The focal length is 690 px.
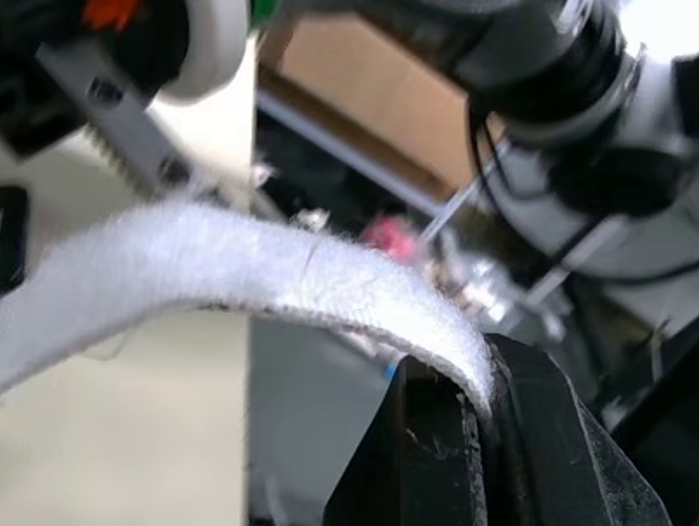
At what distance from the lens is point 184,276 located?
6.6 centimetres

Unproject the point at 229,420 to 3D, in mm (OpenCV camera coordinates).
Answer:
(-36, 48, 207)

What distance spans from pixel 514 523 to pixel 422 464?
10mm

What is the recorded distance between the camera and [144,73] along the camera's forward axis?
16.7 centimetres

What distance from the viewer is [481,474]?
6.4 cm

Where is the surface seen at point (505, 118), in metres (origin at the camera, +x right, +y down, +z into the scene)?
(0.063, -0.057, 0.272)

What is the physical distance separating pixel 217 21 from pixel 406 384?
0.116 metres

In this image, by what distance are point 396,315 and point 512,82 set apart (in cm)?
20.2

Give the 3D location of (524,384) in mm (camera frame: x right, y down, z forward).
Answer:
(19, 13, 72)

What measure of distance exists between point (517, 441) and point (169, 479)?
0.137 m

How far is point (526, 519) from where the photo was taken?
0.193ft

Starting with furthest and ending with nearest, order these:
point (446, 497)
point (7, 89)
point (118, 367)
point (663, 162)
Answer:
point (663, 162) → point (118, 367) → point (7, 89) → point (446, 497)

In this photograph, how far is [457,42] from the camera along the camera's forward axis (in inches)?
8.78

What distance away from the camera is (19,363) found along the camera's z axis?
6.9cm

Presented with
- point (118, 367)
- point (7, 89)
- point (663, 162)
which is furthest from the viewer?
point (663, 162)

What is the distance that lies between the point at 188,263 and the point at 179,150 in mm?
83

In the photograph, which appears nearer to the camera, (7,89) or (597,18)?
(7,89)

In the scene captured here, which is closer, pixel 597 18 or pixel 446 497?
pixel 446 497

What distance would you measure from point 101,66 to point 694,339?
437mm

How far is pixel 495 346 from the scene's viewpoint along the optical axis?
80 mm

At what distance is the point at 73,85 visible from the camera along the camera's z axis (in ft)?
0.463

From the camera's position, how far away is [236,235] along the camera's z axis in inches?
2.70

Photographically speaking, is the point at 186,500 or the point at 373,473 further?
the point at 186,500
